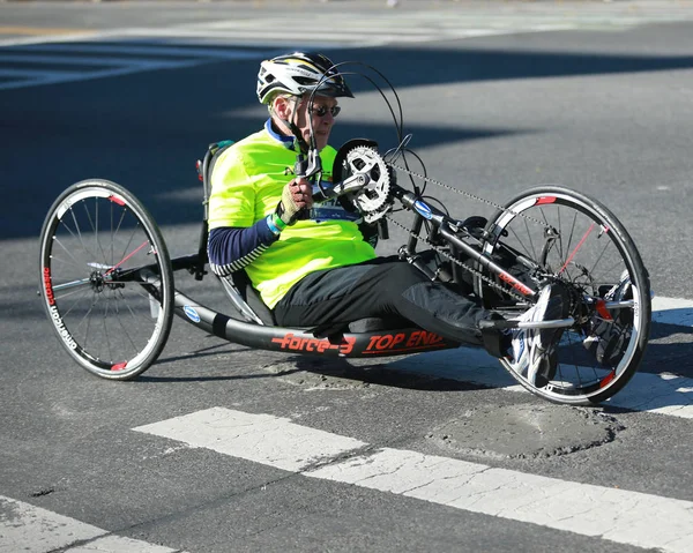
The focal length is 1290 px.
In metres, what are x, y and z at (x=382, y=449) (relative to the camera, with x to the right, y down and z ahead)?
(0.14, 0.65, 4.83)

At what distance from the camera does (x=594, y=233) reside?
8102mm

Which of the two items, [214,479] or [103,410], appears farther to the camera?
[103,410]

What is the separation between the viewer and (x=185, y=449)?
196 inches

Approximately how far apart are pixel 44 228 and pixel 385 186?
1.97m

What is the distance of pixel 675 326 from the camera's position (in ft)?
20.3

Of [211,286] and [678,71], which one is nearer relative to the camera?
[211,286]

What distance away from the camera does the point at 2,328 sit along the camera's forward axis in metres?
6.96

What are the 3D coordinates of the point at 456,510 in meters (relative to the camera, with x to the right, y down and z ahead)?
(0.36, 0.76, 4.21)

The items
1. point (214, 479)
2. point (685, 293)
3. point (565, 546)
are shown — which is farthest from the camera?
point (685, 293)

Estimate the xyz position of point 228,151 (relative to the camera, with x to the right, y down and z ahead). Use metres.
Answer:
(-0.52, -0.55, 5.71)

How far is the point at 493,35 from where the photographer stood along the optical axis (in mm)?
21188

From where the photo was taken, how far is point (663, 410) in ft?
16.6

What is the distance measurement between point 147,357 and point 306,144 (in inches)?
47.6

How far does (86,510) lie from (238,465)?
605 mm

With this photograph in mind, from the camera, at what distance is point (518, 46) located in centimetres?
1912

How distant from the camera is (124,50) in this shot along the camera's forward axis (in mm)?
21203

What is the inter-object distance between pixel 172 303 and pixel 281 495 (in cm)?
159

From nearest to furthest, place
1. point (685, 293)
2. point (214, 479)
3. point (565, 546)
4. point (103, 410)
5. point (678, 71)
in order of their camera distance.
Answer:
point (565, 546) → point (214, 479) → point (103, 410) → point (685, 293) → point (678, 71)

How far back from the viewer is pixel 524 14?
25.5m

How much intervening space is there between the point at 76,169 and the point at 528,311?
7.18 meters

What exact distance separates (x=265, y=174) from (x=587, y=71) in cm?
1111

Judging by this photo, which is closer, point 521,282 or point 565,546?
point 565,546
